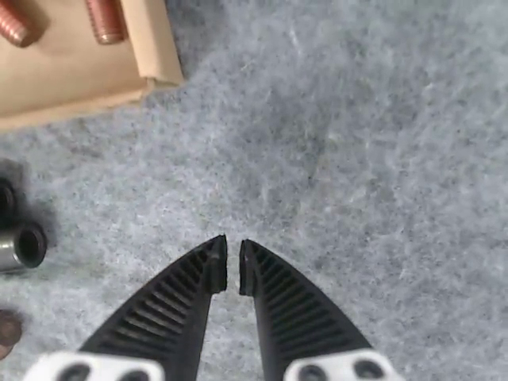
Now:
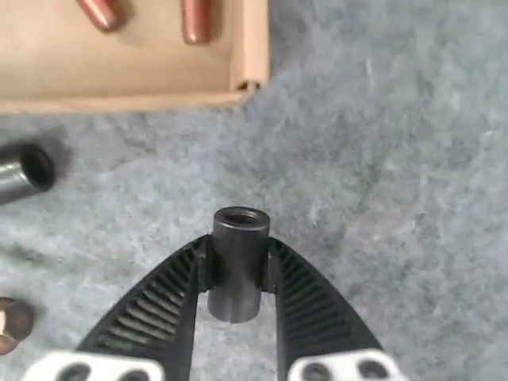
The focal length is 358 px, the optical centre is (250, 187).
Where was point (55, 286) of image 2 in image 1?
[34, 294]
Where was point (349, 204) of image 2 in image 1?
[299, 179]
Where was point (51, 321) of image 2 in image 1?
[38, 327]
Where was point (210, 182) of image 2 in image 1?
[159, 177]
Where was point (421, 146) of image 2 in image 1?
[362, 110]
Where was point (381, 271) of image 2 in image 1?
[341, 240]
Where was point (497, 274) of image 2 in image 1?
[462, 228]
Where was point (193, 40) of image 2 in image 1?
[105, 40]
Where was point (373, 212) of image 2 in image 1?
[322, 184]
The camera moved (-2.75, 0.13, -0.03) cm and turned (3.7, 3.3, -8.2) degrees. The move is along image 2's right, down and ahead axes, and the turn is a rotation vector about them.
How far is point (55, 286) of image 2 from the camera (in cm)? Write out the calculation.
Match in image 1: (34, 294)
Lens distortion: small
Corrected for the turn = (34, 294) rotated by (-3.7, -3.3, 8.2) degrees = (-16, 289)
Disparity in x = -16 - 55 = -71 px
Pixels from centre = -16 - 250 = -266 px
Depth = (focal length × move right - pixels from centre × move ahead) / disparity = (358 × (-2.75) - (-266) × (-0.03)) / (-71) = (-984.5 - 7.98) / (-71) = -992.48 / (-71) = 14.0 cm
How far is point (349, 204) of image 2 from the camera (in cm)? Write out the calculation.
Match in image 1: (299, 179)
Lens distortion: small
Corrected for the turn = (299, 179) rotated by (-3.7, -3.3, 8.2) degrees = (277, 208)
Disparity in x = 277 - 349 = -72 px
Pixels from centre = 277 - 250 = 27 px
Depth = (focal length × move right - pixels from centre × move ahead) / disparity = (358 × (-2.75) - 27 × (-0.03)) / (-72) = (-984.5 - (-0.81)) / (-72) = -983.69 / (-72) = 13.7 cm
